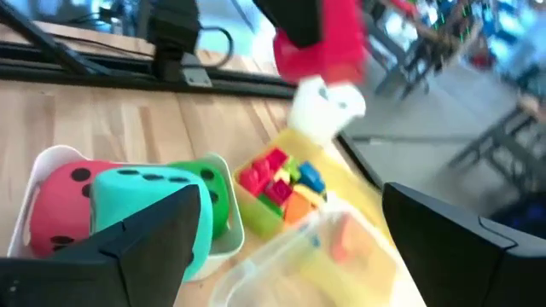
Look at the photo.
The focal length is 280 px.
**Question:** is the gripper right of the box @ [60, 154]
Return a boolean.
**Answer:** true

**Question:** Please say distance from gripper finger tip until the red block @ [277, 191].
**Answer:** From the fingertips, the distance to the red block @ [277, 191] comes to 30.3 centimetres.

**Question:** What's the camera's distance to the box @ [60, 154]?
**Answer:** From where the picture was taken, the box @ [60, 154] is about 28.1 centimetres away.

